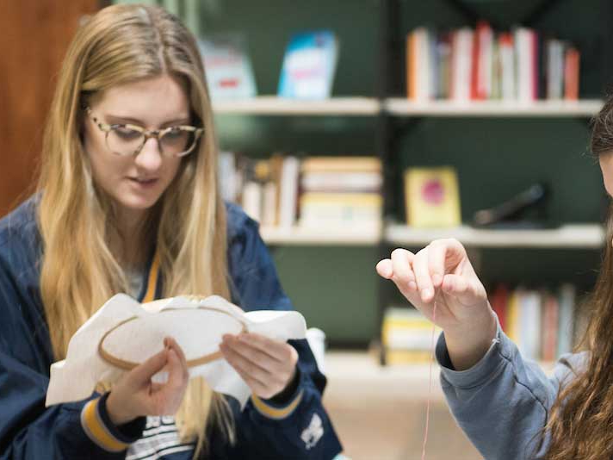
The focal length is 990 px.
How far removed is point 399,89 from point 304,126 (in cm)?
46

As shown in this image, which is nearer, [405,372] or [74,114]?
[74,114]

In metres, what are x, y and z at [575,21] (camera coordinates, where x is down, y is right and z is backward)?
(-0.84, 1.08, -3.92)

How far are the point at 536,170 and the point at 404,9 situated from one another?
2.82ft

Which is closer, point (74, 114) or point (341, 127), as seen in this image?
point (74, 114)

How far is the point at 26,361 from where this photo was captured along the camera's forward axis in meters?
1.56

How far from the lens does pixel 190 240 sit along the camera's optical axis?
169 cm

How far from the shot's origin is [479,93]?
377 cm

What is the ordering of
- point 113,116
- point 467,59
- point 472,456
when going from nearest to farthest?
point 113,116 → point 472,456 → point 467,59

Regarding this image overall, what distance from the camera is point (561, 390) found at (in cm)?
133

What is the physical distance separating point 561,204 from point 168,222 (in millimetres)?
2654

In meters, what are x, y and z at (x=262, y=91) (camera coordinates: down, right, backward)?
(-0.59, -0.19, -4.21)

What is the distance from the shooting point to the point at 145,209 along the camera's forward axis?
70.1 inches

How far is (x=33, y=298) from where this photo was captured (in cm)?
159

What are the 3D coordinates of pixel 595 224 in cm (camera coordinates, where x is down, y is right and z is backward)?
(-2, 119, -401)

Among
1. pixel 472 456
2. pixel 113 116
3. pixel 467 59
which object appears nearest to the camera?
pixel 113 116

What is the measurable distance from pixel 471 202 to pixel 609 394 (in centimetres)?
291

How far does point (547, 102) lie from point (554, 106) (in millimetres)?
35

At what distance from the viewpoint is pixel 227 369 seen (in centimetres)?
160

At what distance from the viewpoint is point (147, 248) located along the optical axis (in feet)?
5.82

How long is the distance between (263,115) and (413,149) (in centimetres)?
66

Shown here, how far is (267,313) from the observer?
1.43m
